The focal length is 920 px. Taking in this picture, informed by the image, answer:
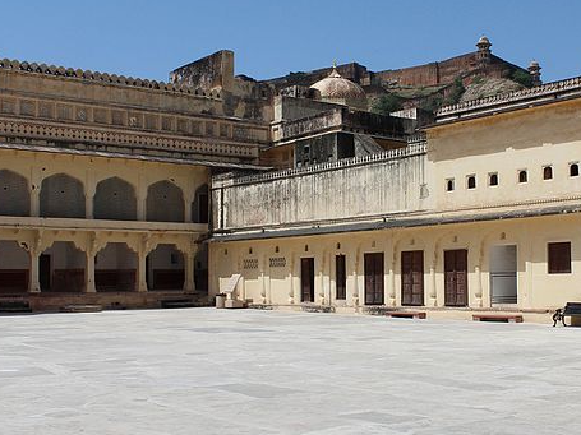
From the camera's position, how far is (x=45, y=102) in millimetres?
35698

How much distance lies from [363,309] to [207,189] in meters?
11.6

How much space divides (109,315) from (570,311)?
15.2 meters

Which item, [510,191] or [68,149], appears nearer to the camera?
[510,191]

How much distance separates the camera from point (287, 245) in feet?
110

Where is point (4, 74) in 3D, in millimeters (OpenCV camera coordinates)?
(-10665, -5367, 35293)

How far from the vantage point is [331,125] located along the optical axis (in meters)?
36.5

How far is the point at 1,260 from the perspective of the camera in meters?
36.5

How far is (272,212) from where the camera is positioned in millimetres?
34481

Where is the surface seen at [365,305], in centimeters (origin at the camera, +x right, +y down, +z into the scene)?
(245, 286, 2980)

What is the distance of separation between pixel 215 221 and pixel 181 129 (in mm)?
4201

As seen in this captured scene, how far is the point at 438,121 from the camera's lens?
89.6 ft

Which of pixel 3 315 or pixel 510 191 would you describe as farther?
pixel 3 315

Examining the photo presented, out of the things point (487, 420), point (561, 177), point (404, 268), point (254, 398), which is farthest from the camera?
point (404, 268)

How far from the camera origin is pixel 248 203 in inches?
1410

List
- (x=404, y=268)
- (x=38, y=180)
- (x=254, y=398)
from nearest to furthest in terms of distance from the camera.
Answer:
1. (x=254, y=398)
2. (x=404, y=268)
3. (x=38, y=180)

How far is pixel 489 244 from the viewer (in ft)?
85.3

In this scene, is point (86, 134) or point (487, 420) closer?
point (487, 420)

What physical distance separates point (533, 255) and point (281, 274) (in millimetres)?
11649

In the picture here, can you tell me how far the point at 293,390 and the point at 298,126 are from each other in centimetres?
2915

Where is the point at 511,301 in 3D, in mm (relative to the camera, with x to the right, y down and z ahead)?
(6366, 2440, 26114)

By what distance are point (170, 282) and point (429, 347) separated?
24096 millimetres

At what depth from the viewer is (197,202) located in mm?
38549
